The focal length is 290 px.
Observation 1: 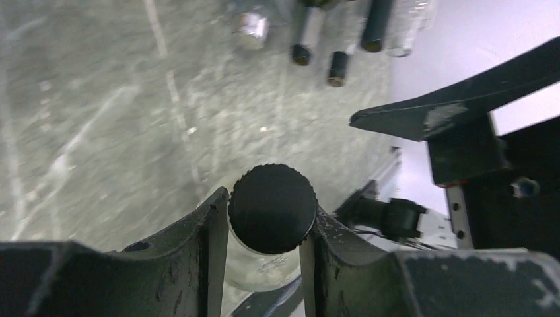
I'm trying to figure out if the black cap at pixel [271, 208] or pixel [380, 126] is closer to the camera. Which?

the black cap at pixel [271, 208]

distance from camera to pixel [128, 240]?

27.0 cm

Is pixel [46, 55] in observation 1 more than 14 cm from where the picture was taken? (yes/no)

yes

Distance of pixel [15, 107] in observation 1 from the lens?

19.6 cm

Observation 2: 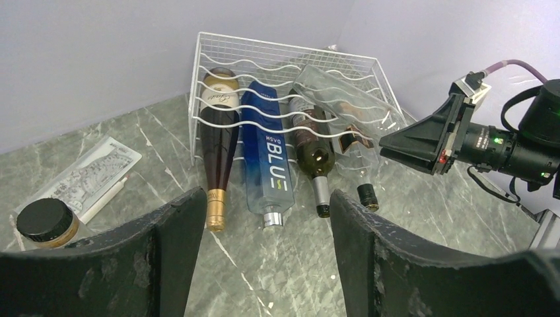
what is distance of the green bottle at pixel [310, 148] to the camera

52.4 cm

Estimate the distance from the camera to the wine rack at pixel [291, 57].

57.1 cm

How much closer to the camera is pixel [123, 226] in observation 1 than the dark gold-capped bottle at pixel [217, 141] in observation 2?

23.1 cm

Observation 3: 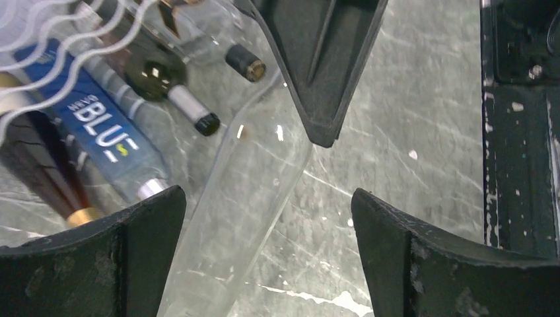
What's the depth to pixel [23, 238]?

37.5 cm

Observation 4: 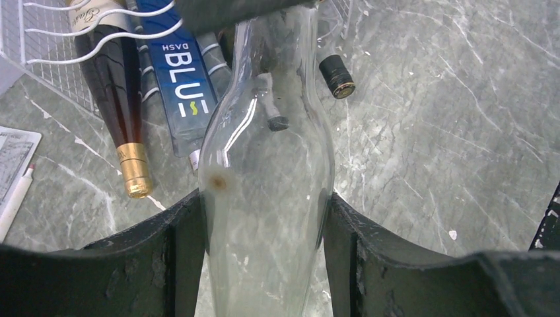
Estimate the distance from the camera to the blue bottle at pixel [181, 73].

32.9 cm

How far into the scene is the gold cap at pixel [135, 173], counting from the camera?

32.6 cm

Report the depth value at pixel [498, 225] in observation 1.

18.7 cm

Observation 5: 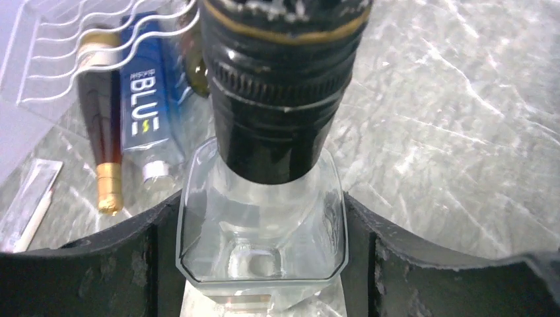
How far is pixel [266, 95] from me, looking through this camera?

6.6 cm

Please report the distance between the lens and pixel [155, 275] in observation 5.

9.5 cm

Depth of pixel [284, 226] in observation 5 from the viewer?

11.4 cm

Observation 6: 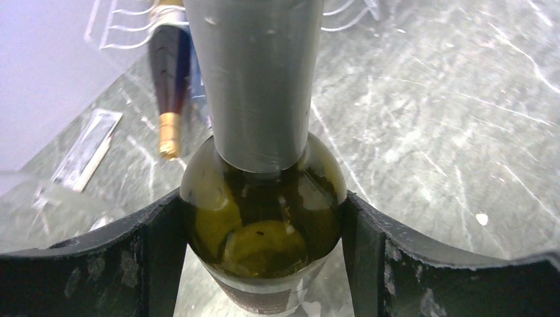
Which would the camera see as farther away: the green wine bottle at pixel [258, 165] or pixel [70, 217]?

pixel [70, 217]

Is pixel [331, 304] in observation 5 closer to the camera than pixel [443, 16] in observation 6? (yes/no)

yes

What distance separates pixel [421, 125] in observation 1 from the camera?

20.1 cm

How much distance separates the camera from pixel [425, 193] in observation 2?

61.3 cm

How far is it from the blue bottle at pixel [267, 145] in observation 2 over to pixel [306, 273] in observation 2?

22.0 cm

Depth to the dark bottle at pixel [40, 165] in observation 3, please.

33.9 cm

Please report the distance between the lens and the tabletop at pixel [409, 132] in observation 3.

33.4 cm

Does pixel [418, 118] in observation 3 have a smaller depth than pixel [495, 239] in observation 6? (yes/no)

no

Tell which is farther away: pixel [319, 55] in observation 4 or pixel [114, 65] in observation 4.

pixel [319, 55] in observation 4

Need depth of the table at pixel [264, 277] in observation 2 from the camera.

43.9 cm

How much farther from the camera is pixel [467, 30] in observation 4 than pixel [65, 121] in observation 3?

8.5 cm

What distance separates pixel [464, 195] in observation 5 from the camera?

25.5 cm

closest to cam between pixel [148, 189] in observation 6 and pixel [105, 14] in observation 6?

pixel [148, 189] in observation 6

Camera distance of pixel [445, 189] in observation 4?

33.7 cm

